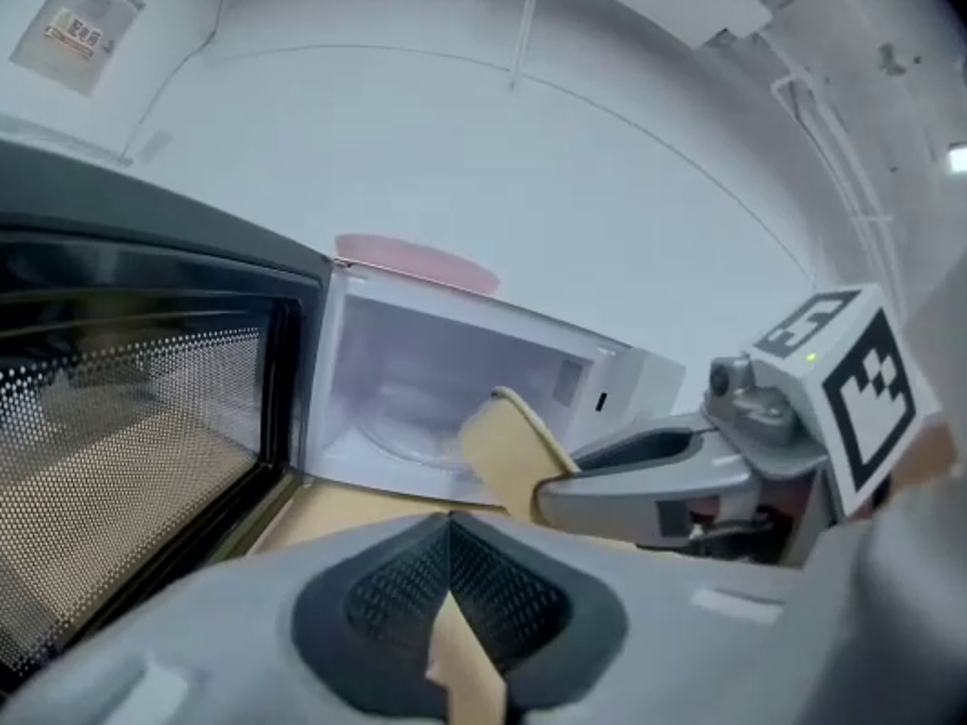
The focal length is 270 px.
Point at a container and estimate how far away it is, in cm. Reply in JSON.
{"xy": [507, 445], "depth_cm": 14.9}
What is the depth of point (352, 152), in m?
0.43
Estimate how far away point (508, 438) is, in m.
0.15
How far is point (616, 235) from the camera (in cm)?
51.0
